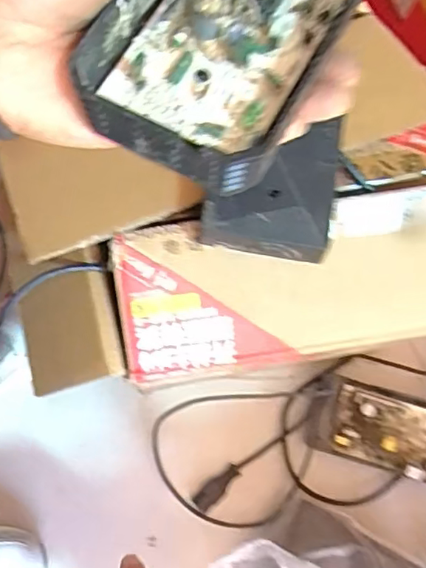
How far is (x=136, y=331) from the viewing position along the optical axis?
1.482 ft

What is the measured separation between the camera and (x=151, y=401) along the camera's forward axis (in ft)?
2.351

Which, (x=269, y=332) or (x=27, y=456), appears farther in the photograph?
(x=27, y=456)

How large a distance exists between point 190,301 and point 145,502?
352 millimetres

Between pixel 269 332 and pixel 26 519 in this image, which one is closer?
pixel 269 332

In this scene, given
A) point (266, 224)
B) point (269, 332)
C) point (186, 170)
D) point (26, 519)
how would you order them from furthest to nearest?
point (26, 519) > point (269, 332) > point (266, 224) > point (186, 170)

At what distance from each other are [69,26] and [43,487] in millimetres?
606

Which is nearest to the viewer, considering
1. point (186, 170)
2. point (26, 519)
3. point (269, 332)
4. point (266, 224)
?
point (186, 170)

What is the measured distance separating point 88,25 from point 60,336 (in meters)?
0.315

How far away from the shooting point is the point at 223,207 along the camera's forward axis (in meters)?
0.420

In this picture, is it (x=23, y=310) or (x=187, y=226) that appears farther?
(x=23, y=310)

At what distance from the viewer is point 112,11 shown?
217mm

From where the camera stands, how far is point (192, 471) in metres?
0.701

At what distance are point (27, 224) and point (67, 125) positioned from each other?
0.226 meters

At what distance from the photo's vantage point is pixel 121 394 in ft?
2.335

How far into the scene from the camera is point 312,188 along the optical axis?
0.424m

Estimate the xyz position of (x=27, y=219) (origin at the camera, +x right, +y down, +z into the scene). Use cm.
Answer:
(-14.7, -5.1, 43.9)

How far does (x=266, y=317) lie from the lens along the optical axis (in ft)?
1.508

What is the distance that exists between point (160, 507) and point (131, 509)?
36mm

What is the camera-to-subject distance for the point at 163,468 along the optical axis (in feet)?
2.298

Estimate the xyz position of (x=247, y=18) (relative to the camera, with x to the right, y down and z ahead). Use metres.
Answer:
(0.013, -0.107, 0.232)

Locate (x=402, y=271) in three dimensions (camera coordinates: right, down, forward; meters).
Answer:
(0.146, -0.011, 0.472)

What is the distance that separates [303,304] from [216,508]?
13.63 inches
